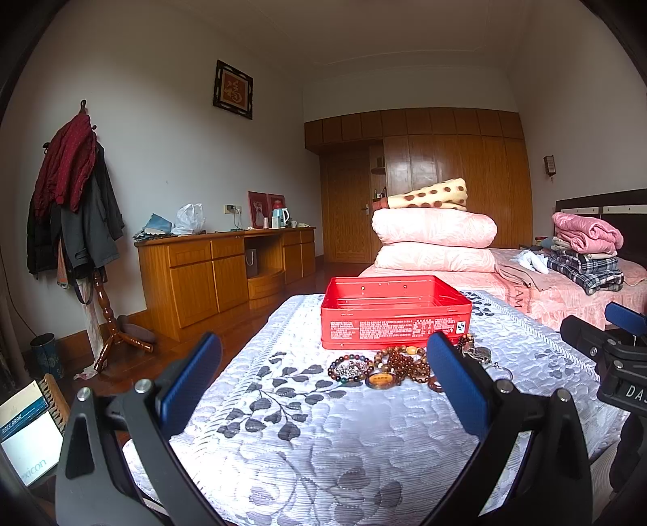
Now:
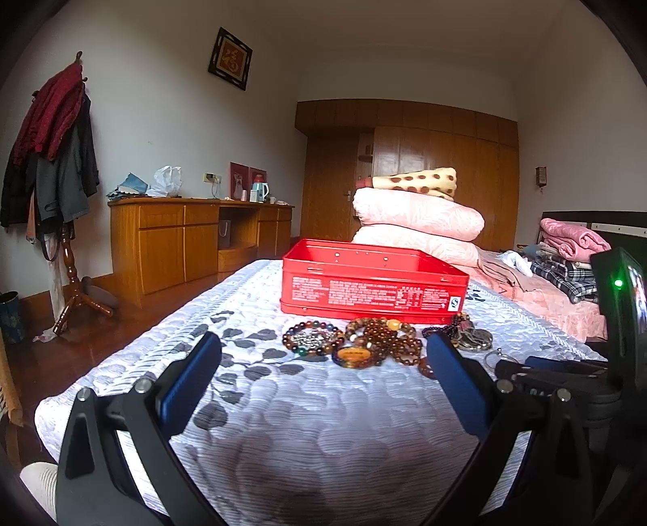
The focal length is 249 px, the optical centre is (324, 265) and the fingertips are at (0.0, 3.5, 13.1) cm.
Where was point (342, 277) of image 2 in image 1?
[368, 318]
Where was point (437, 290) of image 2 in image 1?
[445, 318]
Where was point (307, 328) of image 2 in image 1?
[345, 361]
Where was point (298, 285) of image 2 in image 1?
[335, 328]
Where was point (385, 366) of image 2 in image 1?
[404, 385]
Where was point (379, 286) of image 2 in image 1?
[398, 322]
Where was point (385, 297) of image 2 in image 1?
[403, 330]
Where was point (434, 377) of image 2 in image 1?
[440, 390]
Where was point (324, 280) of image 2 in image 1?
[355, 322]
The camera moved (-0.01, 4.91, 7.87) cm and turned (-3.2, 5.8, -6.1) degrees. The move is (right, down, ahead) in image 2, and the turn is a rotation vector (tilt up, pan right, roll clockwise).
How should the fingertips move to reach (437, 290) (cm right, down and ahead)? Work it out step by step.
Same point in image 1: (445, 318)
Lens distortion: too large to triangulate
Estimated depth ≈ 28.6 cm
Right of the camera ≈ 14.1 cm
Down from the camera ≈ 3.0 cm
From the fingertips = (right, down, depth) − fingertips = (14.1, 3.0, 28.6) − (0.0, 3.5, 13.1) = (14.1, -0.5, 15.5) cm
Between the fingers? no
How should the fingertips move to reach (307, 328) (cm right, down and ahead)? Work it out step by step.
Same point in image 1: (345, 361)
Lens distortion: too large to triangulate
Estimated depth ≈ 26.3 cm
Right of the camera = (x − centre x) × depth ÷ focal length = (307 − 324) × 26.3 ÷ 249 = -1.8 cm
Down from the camera = (y − centre y) × depth ÷ focal length = (328 − 265) × 26.3 ÷ 249 = 6.7 cm
From the fingertips = (right, down, depth) − fingertips = (-1.8, 6.7, 26.3) − (0.0, 3.5, 13.1) = (-1.8, 3.2, 13.2) cm
Between the fingers? no
